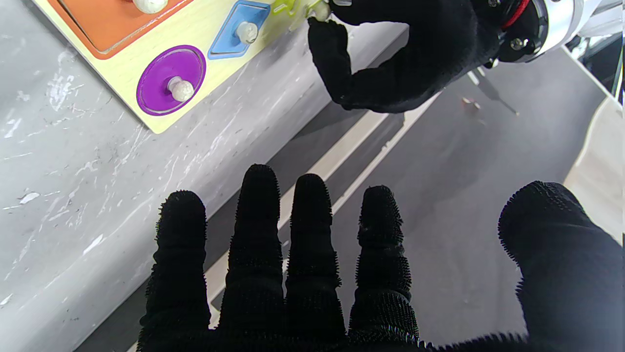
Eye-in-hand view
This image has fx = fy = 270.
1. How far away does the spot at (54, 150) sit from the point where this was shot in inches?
5.2
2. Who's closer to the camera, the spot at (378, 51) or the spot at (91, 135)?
spot at (91, 135)
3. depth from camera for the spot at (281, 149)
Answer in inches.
21.5
